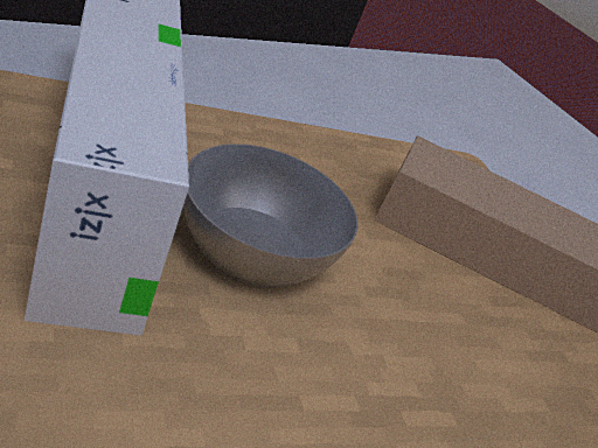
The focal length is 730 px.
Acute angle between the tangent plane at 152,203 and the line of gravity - 0°
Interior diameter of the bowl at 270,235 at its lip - 9.4 centimeters
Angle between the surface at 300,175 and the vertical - 11°
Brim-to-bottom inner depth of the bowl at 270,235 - 3.4 centimeters
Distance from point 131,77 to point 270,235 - 12.6 centimeters
